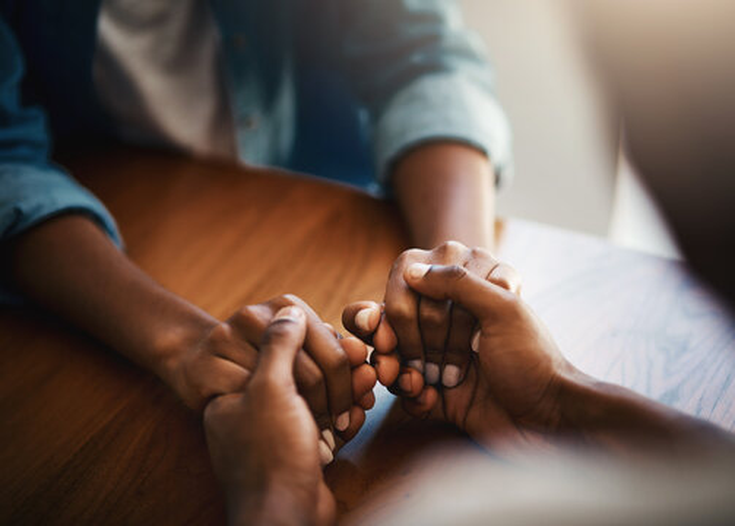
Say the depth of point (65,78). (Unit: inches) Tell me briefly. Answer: It's about 32.4 inches away.
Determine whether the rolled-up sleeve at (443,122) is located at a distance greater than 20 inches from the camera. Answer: Yes
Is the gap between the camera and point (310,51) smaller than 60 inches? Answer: Yes
